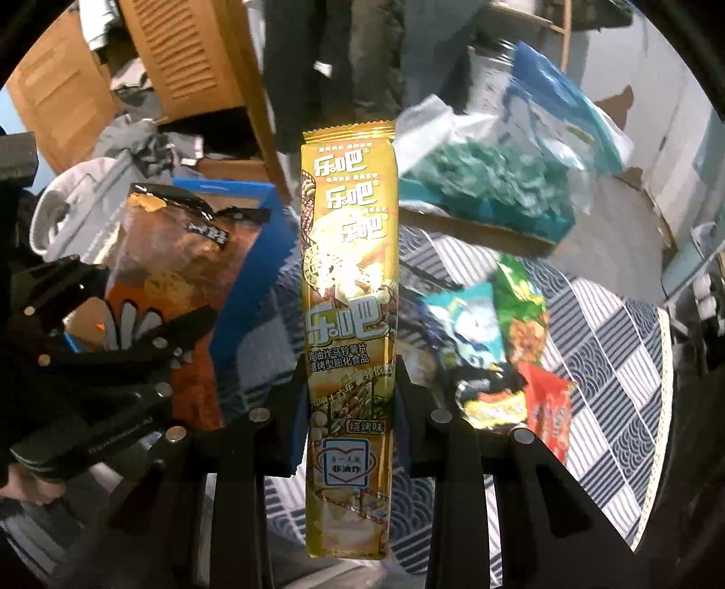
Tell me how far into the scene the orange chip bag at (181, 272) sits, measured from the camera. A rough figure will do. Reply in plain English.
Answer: 124 mm or so.
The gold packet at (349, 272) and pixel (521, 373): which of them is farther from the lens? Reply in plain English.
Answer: Pixel (521, 373) is the farther one.
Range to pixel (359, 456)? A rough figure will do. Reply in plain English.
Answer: Approximately 91 mm.
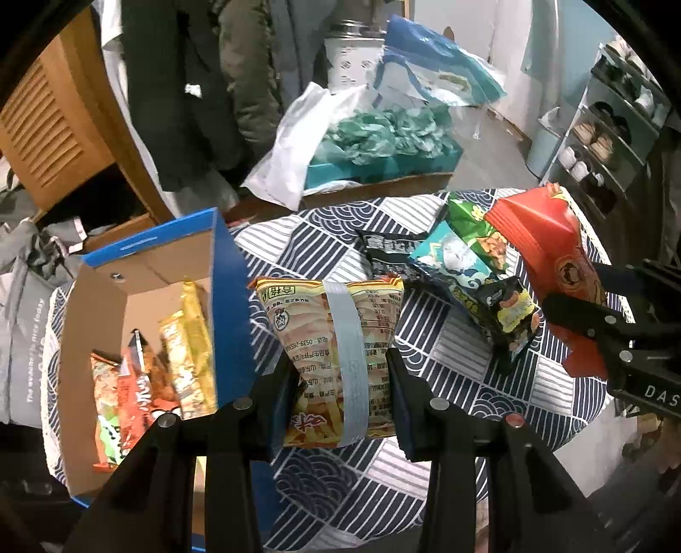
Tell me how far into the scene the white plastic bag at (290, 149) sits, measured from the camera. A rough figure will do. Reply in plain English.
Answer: 407 mm or so.
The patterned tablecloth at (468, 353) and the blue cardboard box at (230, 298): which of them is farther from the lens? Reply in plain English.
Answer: The patterned tablecloth is the farther one.
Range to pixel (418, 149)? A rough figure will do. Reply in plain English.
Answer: Approximately 405 mm.
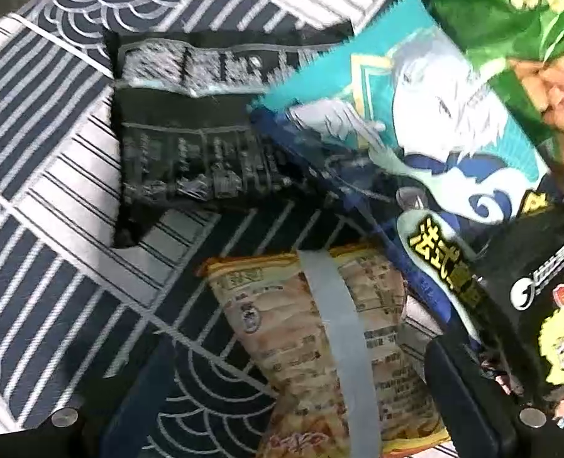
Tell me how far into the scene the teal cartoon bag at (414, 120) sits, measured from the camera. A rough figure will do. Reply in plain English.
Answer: 127 mm or so.
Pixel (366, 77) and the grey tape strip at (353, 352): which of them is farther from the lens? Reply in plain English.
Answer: Pixel (366, 77) is the farther one.
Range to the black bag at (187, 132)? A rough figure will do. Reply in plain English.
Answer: Approximately 119 mm.
